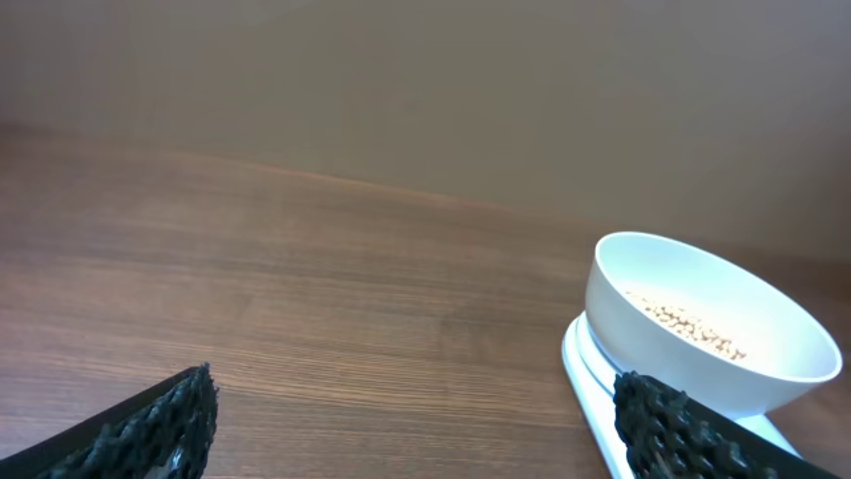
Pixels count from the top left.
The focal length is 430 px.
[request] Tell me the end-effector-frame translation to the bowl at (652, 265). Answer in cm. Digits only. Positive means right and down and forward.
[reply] (+20, +12, +27)
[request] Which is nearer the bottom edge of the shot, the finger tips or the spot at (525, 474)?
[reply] the spot at (525, 474)
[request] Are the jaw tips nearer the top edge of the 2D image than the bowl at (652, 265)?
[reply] no
